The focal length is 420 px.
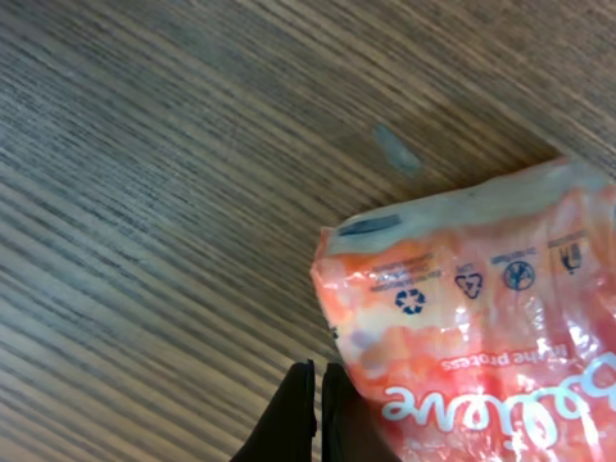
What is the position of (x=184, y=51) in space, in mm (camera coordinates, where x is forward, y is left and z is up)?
(87, 26, 38)

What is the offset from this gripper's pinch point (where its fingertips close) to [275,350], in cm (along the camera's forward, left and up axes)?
(1.5, 1.0, 0.3)

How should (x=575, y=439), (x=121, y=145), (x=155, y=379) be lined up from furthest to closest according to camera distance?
(x=155, y=379)
(x=121, y=145)
(x=575, y=439)

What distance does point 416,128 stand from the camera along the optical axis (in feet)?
0.28

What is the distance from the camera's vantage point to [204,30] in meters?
0.09

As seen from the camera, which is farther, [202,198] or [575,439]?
[202,198]

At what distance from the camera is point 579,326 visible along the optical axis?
67mm

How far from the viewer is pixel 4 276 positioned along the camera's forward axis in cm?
11.6

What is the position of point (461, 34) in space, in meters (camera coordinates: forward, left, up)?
(0.077, -0.029, 0.037)

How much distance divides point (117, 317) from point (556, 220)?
0.11m

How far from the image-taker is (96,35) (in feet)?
0.29

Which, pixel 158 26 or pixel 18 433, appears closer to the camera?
pixel 158 26

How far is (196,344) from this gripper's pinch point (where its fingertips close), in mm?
37

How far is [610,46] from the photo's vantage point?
0.242 ft

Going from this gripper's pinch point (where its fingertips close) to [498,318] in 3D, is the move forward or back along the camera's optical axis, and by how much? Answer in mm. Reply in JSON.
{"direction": "back", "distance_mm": 26}

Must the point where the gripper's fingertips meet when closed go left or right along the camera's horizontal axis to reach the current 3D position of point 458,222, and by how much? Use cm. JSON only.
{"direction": "right", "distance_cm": 2.5}

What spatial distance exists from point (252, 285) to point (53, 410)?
0.276 feet

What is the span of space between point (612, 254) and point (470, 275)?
25mm

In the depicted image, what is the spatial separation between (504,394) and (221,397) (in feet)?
0.26

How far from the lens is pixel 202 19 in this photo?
3.33 inches

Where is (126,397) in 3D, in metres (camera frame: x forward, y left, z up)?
(0.125, 0.054, -0.050)

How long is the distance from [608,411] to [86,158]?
0.12m

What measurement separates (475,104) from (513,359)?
1.90 inches

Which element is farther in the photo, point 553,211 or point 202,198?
point 202,198

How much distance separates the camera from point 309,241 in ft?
0.32

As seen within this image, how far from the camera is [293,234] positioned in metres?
0.10

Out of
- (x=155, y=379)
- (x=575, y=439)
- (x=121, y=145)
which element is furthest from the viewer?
(x=155, y=379)
